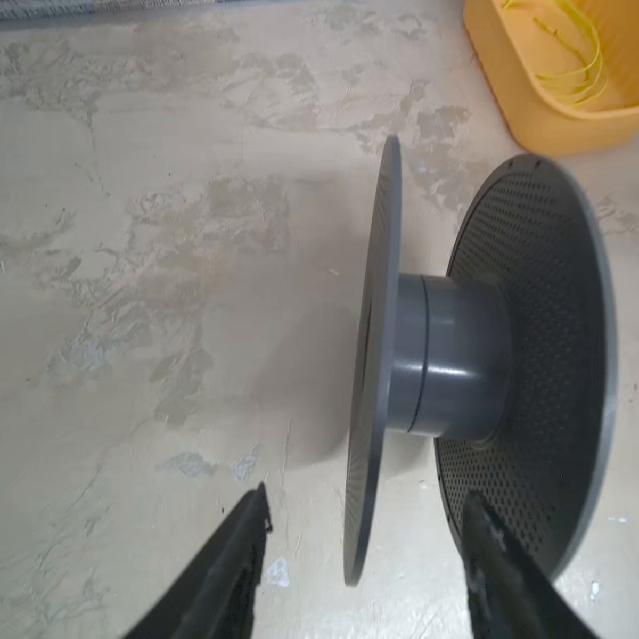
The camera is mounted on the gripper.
Prompt: I need to point straight at the black perforated spool located at (x=529, y=240). How much left/right, how much up/down? Answer in a sentence.
Response: The offset is 7.2 cm right and 4.4 cm up.

Prompt: I need to point straight at the grey spool located at (x=486, y=347). How much left/right, how much up/down? Answer in a sentence.
Response: The offset is 5.5 cm right and 0.3 cm up.

Prompt: What's the range from the camera to the black perforated spool located at (x=529, y=240)? Tell me briefly.
Response: 15.2 cm or so.

Prompt: Estimate how much forward motion is left before the fingertips come level with the grey spool located at (x=486, y=347). Tell me briefly.
Response: Roughly 7.1 cm.

